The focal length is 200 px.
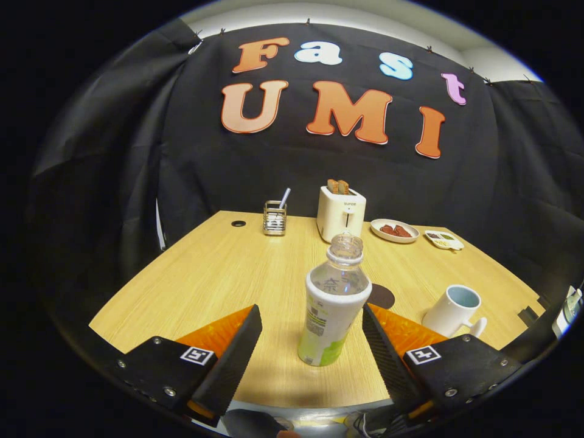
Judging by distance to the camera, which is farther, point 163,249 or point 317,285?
point 163,249

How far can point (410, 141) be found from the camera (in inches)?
29.09

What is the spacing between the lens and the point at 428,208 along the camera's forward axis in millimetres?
846

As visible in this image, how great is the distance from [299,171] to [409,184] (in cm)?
51.8

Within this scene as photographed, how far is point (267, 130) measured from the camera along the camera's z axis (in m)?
0.754

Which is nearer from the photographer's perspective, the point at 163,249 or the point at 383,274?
the point at 383,274

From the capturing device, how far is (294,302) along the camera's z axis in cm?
34.5

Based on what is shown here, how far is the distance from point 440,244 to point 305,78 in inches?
38.14

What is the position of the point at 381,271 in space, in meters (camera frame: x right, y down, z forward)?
(0.228, 0.154, 0.461)

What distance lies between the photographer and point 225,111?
72.7cm

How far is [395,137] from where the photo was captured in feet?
2.419

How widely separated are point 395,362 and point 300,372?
0.684 ft

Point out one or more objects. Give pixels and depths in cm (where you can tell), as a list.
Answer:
- white-and-green label (333,308): 14.7 cm
- white ceramic mug (454,311): 19.6 cm
- dark round coaster (382,297): 35.8 cm
- light wooden table (205,273): 40.1 cm
- cream toaster (340,213): 56.0 cm
- small oval plate (395,230)

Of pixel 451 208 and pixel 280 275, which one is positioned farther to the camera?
pixel 451 208

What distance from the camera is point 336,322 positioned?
155mm

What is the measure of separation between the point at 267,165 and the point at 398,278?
682 millimetres

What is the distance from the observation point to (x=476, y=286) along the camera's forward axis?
1.141 ft

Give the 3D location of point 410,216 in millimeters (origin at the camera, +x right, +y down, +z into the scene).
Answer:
(580, -17, 861)
